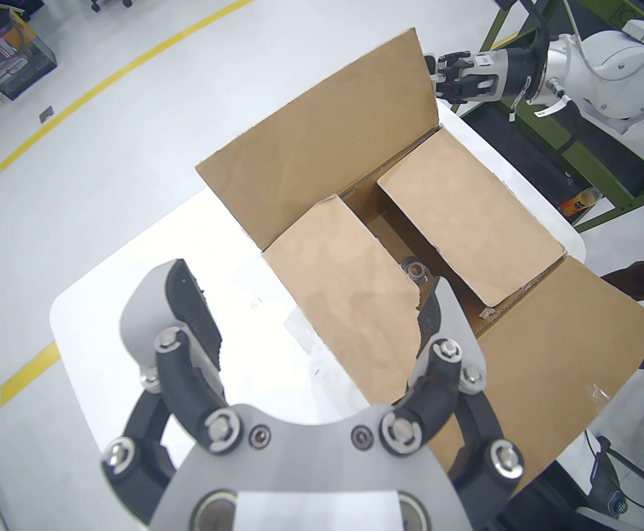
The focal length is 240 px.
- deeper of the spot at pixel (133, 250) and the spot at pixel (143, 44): The spot at pixel (143, 44)
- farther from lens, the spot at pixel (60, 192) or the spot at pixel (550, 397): The spot at pixel (60, 192)
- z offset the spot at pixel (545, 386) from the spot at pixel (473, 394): 140 millimeters
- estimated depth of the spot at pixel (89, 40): 1653 millimeters
